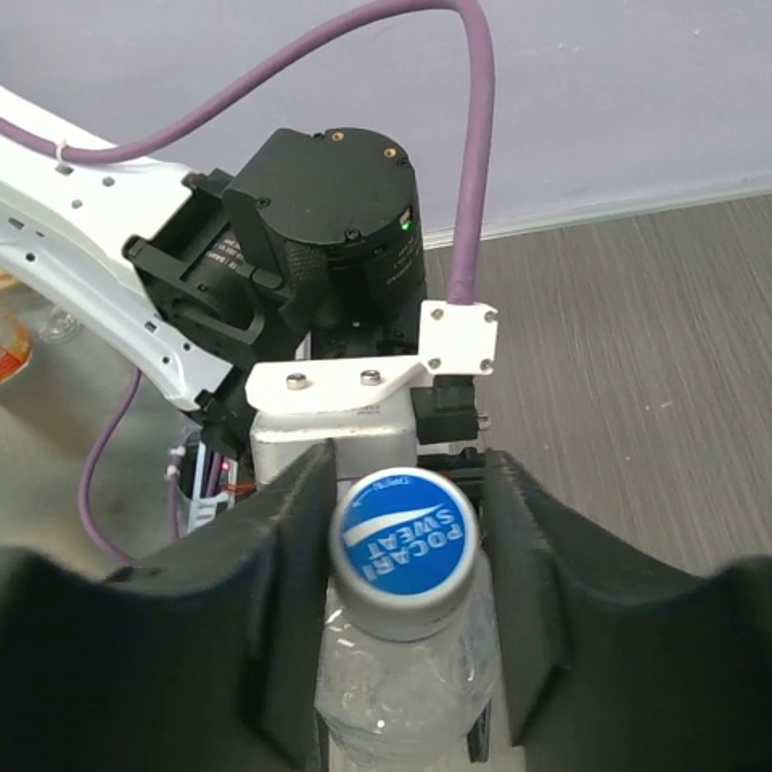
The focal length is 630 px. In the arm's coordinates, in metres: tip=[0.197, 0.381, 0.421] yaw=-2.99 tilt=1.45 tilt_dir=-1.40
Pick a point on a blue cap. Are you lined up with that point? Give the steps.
Blue cap: pixel (402, 552)
Where the gripper would land, going straight down: (487, 689)
Gap right in the picture ~ 0.001 m
Gap up in the picture ~ -0.026 m (measured parallel to the ground, though from here the point appears above the landing spot)
Picture right, in the arm's axes = (cos(yaw), sin(yaw)) = (cos(-2.99), sin(-2.99)) = (-0.989, -0.151)
Picture up, in the arm's axes = (-sin(yaw), cos(yaw)) = (0.151, -0.989)
Move = gap right * picture right + gap up * picture up = 0.001 * (-0.989, -0.151) + (-0.026) * (0.151, -0.989) = (-0.005, 0.026) m
Goal = tip + move = (0.197, 0.381) + (-0.005, 0.026) = (0.192, 0.407) m
Length of the move = sqrt((-0.005)**2 + 0.026**2) = 0.026 m
Lined up (within 0.02 m)? 0.026 >= 0.02, so no
